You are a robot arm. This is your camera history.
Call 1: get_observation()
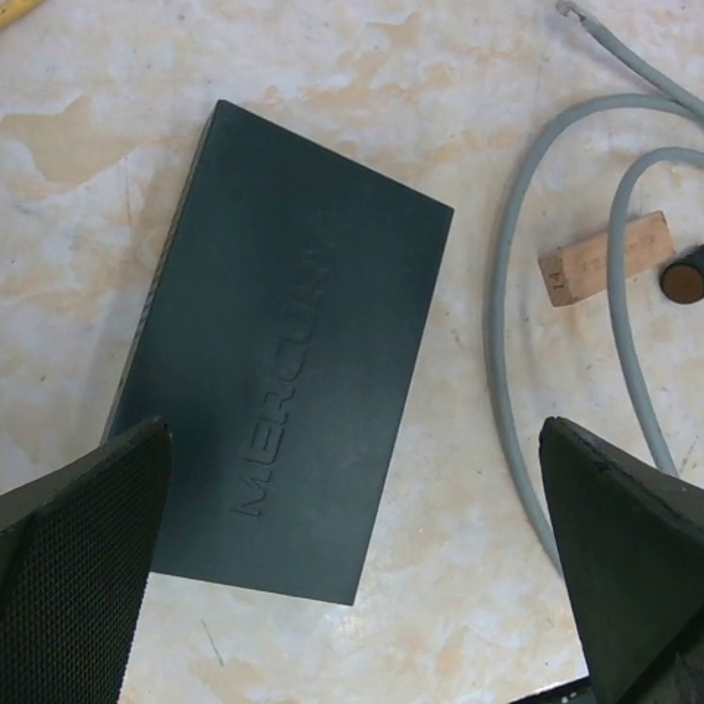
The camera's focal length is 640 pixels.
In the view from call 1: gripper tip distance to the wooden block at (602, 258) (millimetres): 204
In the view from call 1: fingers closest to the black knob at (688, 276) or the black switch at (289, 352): black switch
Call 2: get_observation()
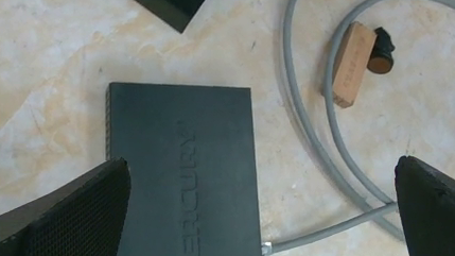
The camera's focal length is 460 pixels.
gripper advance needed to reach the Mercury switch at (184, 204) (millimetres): 65
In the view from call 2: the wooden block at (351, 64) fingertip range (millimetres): 264
